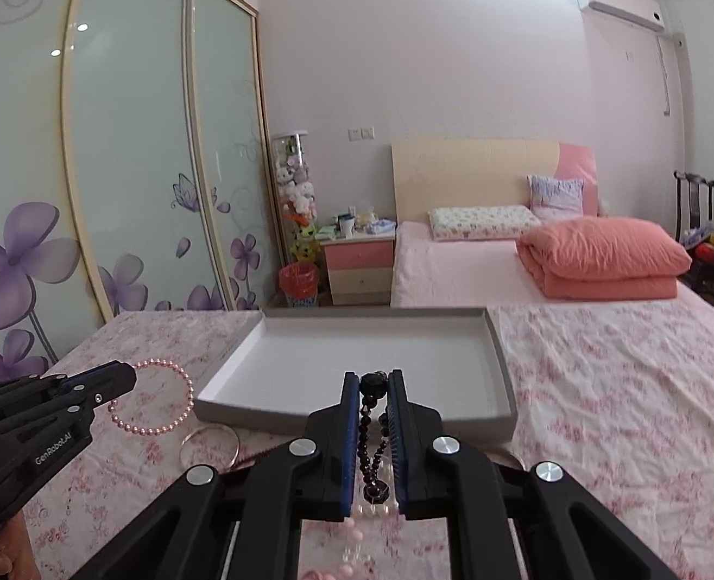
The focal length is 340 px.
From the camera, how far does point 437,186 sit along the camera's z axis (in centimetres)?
211.4

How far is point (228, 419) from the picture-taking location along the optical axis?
30.7cm

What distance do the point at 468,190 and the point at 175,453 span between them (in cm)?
219.6

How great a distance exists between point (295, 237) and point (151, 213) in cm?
120.0

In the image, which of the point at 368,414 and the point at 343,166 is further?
the point at 343,166

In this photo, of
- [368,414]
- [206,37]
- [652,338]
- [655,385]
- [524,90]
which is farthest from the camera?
[524,90]

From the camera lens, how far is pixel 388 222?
7.184 ft

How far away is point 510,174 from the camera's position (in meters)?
1.99

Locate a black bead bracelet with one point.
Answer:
(372,437)

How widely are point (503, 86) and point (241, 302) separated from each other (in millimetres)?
2230

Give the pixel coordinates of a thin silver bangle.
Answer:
(210, 447)

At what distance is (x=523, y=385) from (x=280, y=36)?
103.28 inches

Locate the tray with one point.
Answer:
(374, 347)

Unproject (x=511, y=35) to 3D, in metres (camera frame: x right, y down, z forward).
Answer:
(1.051, -1.803, 1.653)

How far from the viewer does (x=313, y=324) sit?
1.568 feet

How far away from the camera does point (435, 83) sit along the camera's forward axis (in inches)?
75.33

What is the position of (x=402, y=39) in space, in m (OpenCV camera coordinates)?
(0.286, -1.719, 1.812)

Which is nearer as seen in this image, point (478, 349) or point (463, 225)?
point (478, 349)

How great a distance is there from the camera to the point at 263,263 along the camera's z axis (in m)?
2.20

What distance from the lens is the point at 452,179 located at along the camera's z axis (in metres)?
2.08
